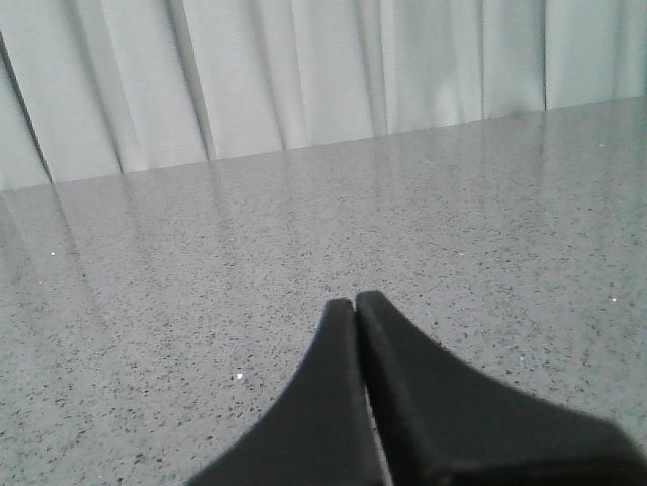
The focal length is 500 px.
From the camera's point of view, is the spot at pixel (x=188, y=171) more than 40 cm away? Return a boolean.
True
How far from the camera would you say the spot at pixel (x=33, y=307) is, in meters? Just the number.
0.411
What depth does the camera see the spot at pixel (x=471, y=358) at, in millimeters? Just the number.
290
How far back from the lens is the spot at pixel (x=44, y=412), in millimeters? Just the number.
291
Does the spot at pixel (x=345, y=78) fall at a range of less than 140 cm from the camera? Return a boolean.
True
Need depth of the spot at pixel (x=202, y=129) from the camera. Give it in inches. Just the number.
27.7
